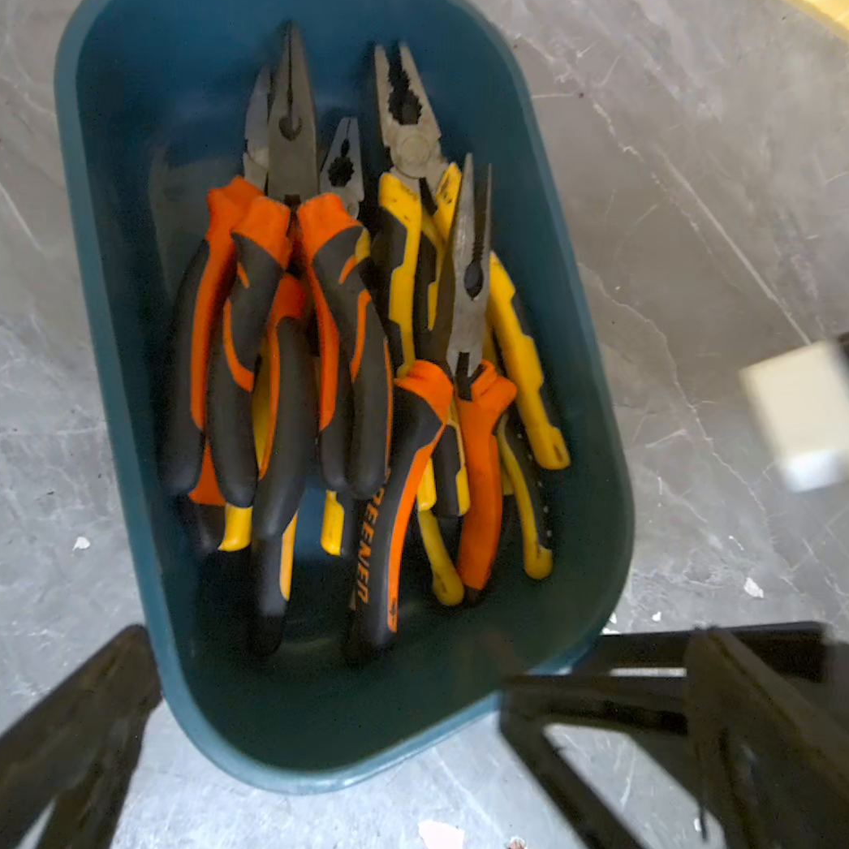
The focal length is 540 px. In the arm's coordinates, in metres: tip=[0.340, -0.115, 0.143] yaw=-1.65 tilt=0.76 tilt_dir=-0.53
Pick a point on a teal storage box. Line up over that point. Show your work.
Teal storage box: pixel (293, 721)
Spot straight below the gripper: (288, 553)
Gap right in the picture ≈ -0.005 m
Gap up in the picture ≈ -0.041 m
Picture right, in the arm's axes = (cos(yaw), sin(yaw)) = (cos(-1.65), sin(-1.65)) = (-0.079, -0.997)
Picture up, in the arm's axes = (-sin(yaw), cos(yaw)) = (0.997, -0.079)
Move = gap right × picture right + gap up × picture up = -0.005 × (-0.079, -0.997) + (-0.041) × (0.997, -0.079) = (-0.040, 0.008) m
Target = tip + move = (0.340, -0.115) + (-0.040, 0.008) = (0.300, -0.107) m
Length of the move = √((-0.040)² + 0.008²) = 0.041 m
Lined up before the move (within 0.02 m)? 0.041 ≥ 0.02, so no
